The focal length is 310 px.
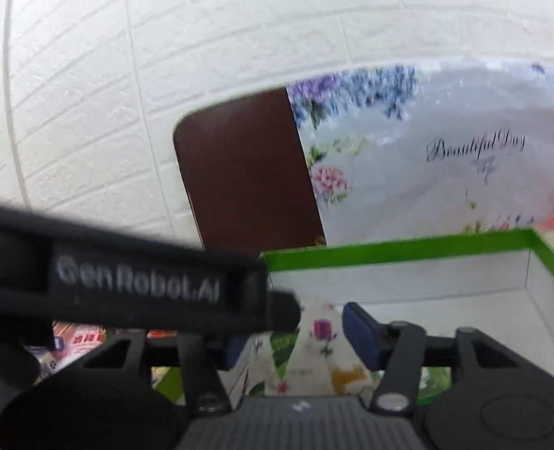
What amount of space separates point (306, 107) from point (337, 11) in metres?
0.148

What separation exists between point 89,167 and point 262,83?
1.008 feet

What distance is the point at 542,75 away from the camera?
0.288 m

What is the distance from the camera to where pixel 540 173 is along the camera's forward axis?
1.068ft

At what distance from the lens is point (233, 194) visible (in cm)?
40.3

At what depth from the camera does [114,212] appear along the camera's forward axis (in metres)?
0.453

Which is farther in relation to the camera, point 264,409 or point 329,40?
point 329,40

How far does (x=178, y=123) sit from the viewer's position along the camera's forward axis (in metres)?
0.391

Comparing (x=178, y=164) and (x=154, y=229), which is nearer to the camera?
(x=178, y=164)

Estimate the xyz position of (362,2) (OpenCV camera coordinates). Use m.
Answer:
(0.107, -0.299, 0.324)

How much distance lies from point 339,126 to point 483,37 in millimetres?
268

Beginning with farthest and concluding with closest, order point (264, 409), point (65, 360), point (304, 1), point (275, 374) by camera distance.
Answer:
1. point (304, 1)
2. point (65, 360)
3. point (275, 374)
4. point (264, 409)

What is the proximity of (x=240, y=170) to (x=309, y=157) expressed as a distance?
0.089 meters

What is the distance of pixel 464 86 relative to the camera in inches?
12.53

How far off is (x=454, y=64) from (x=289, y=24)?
22.2 cm

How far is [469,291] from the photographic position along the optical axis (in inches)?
9.71

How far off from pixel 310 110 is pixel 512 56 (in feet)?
1.073

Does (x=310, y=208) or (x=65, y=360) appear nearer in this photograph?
(x=65, y=360)

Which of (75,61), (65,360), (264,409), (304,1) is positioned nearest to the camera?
(264,409)

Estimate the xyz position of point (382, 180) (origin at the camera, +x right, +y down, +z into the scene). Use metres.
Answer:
(0.130, -0.056, 0.366)

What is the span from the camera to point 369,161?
361 mm

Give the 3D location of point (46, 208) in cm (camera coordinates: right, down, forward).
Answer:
(-44.1, -3.6, 47.0)

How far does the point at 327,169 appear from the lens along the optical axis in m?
0.370
